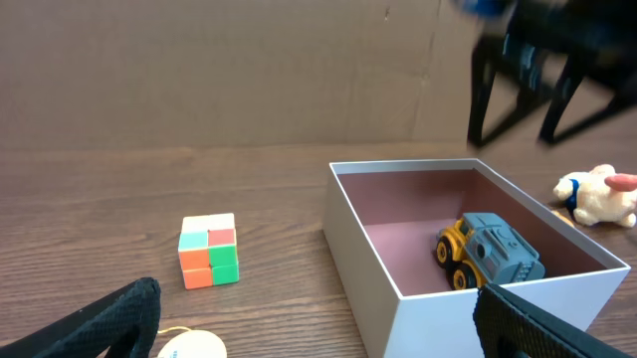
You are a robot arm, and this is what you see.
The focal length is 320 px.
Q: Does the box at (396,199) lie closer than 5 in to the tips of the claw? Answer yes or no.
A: No
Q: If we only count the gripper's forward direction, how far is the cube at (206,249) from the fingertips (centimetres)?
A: 15.7 cm
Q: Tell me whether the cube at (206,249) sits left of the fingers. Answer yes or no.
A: Yes
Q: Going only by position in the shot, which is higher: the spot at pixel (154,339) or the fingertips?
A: The fingertips
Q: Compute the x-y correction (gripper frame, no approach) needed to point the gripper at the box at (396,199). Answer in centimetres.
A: Right: 9.5 cm, down: 12.7 cm
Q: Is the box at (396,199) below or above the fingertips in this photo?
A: Above
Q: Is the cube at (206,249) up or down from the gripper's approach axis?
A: Down
